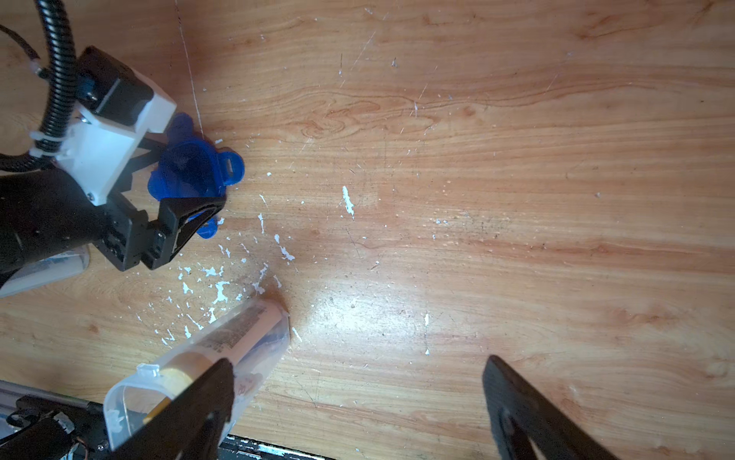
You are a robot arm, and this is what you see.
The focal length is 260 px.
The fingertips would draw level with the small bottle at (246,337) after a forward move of 10.5 cm.
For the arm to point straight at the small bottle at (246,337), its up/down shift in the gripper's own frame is 10.5 cm down.
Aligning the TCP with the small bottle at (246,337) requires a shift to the left.
